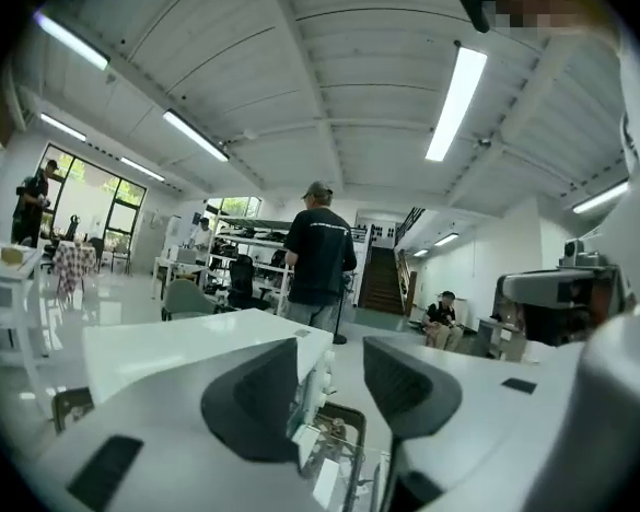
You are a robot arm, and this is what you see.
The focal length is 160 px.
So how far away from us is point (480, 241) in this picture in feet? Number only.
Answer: 9.9
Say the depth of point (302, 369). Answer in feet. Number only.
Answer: 0.7
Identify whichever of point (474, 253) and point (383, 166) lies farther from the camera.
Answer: point (474, 253)
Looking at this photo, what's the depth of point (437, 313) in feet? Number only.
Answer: 8.6
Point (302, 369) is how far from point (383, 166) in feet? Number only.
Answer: 9.6
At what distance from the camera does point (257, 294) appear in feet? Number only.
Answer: 9.2
